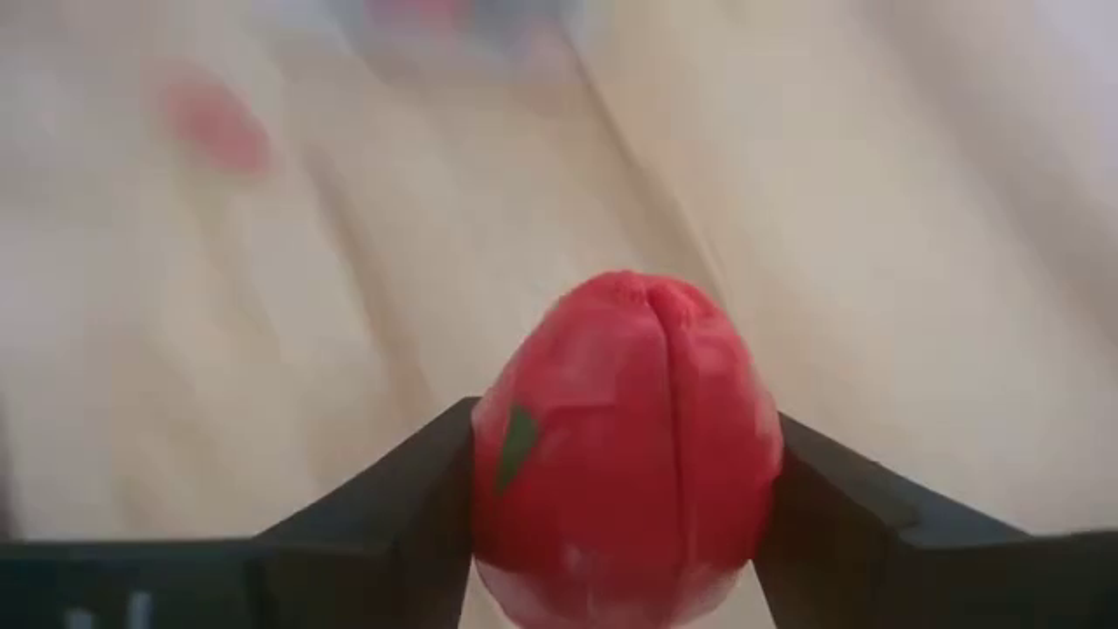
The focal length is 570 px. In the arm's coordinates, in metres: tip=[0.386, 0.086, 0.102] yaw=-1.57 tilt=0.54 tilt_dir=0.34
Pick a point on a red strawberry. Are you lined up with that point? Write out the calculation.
Red strawberry: at (631, 446)
Spot straight below the gripper: (608, 413)
Offset right in the picture ≈ 0.006 m
Offset up in the picture ≈ -0.003 m
Picture right, in the arm's axes = (cos(yaw), sin(yaw)) = (cos(-1.57), sin(-1.57)) = (0.001, -1.000)
Picture up, in the arm's axes = (-sin(yaw), cos(yaw)) = (1.000, 0.001)
Move = offset right × picture right + offset up × picture up = 0.006 × (0.001, -1.000) + (-0.003) × (1.000, 0.001) = (-0.003, -0.006) m
Goal = tip + move = (0.386, 0.086) + (-0.003, -0.006) = (0.383, 0.080) m
Length of the move = √((-0.003)² + (-0.006)²) = 0.007 m
Lined up (within 0.02 m)? 0.007 < 0.02, so yes
